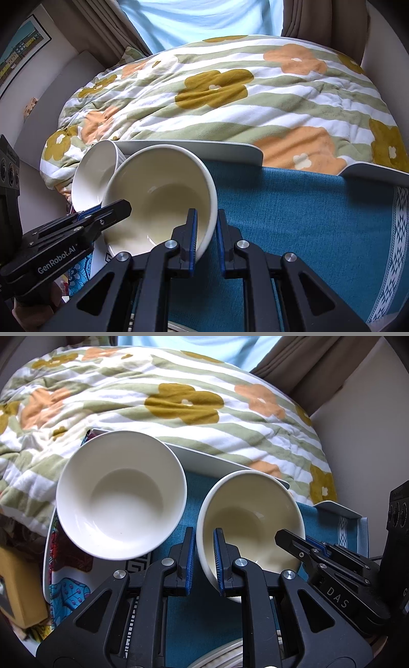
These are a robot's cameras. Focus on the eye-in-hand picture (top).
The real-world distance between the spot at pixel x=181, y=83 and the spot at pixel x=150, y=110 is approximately 16.8 cm.
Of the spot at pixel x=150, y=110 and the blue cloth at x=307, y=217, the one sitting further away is the spot at pixel x=150, y=110.
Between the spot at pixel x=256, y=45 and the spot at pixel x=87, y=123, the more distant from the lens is the spot at pixel x=87, y=123.
